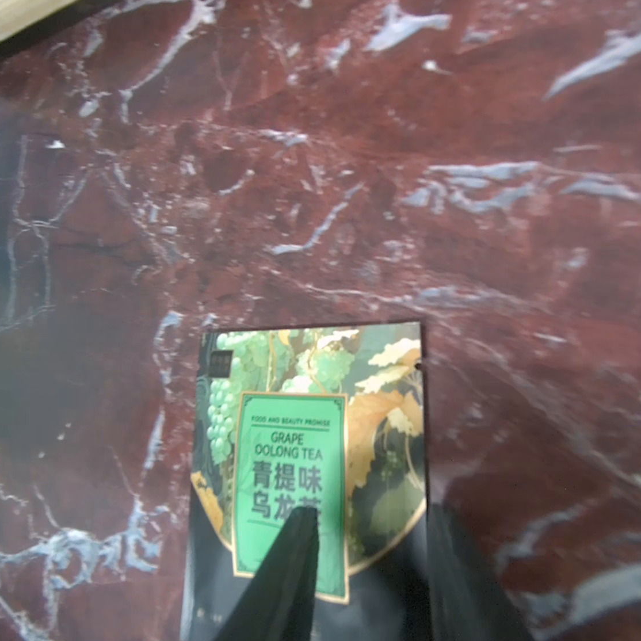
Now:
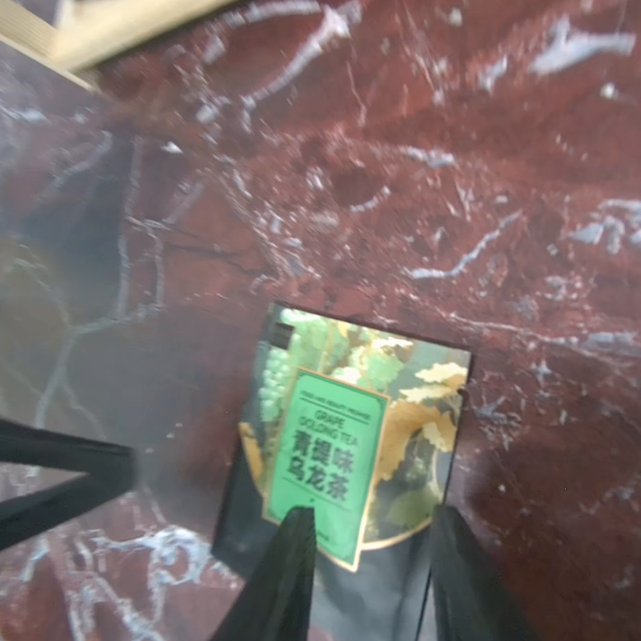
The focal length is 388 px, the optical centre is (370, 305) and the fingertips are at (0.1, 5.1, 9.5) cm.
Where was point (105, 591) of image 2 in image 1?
[1, 607]
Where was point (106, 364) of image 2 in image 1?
out of view
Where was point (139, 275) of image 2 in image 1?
[28, 278]
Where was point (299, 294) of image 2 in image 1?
[176, 281]
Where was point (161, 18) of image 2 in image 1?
[33, 13]
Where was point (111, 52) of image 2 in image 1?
out of view
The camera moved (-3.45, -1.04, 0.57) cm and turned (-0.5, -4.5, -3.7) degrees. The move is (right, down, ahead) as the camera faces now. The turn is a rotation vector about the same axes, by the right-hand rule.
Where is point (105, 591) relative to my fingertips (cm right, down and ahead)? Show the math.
Same point in image 1: (1, 607)
Lens distortion: small
Without the rotation = (1, 607) rotated by (0.5, 4.5, 3.7) degrees = (40, 560)
Disparity in x = 40 - 105 = -65 px
Pixels from centre = 40 - 370 = -330 px
Depth = (focal length × move right - pixels from centre × move ahead) / disparity = (388 × (-3.45) - (-330) × 0.57) / (-65) = (-1338.6 - (-188.1)) / (-65) = -1150.5 / (-65) = 17.7 cm
Right of the camera ≈ -12.1 cm
Down from the camera ≈ 12.2 cm
From the fingertips = (right, down, depth) - fingertips = (-12.1, 12.2, 17.7) - (0.1, 5.1, 9.5) = (-12.2, 7.1, 8.2) cm
Between the fingers? no
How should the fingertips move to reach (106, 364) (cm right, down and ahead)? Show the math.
Same point in image 1: out of view, so can't triangulate
Depth by eye ≈ 20.1 cm
Right of the camera ≈ -13.7 cm
Down from the camera ≈ 2.9 cm
From the fingertips = (right, down, depth) - fingertips = (-13.7, 2.9, 20.1) - (0.1, 5.1, 9.5) = (-13.8, -2.2, 10.6) cm
Between the fingers? no
